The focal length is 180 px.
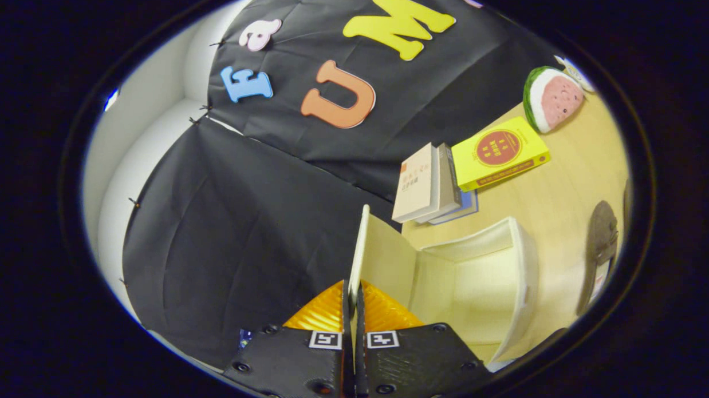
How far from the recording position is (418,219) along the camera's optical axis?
56.1 centimetres

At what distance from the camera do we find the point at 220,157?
0.933m

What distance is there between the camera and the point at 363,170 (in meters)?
1.004

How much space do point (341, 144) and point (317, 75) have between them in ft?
1.419

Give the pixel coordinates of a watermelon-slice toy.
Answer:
[552, 99]

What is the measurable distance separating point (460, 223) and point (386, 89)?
0.630m

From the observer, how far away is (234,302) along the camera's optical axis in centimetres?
63.7

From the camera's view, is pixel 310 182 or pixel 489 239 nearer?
pixel 489 239

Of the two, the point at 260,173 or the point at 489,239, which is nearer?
the point at 489,239

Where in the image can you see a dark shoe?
[600, 251]

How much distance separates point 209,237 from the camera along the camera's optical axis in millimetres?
725

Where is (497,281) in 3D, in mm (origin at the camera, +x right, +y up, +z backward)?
(283, -189, -244)

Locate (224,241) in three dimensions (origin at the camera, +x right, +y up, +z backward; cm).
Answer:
(-68.8, -25.3, -77.3)

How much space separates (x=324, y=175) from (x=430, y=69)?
2.819 ft

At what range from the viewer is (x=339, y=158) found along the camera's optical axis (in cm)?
98.5

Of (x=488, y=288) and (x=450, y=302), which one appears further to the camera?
(x=450, y=302)

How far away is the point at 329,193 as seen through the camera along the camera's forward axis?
41.92 inches

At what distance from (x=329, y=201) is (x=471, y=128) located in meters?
0.856

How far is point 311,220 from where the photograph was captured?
39.77 inches

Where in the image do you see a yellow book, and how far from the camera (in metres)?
[500, 152], 0.362 metres

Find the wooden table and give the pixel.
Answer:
(566, 185)

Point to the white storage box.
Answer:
[516,288]
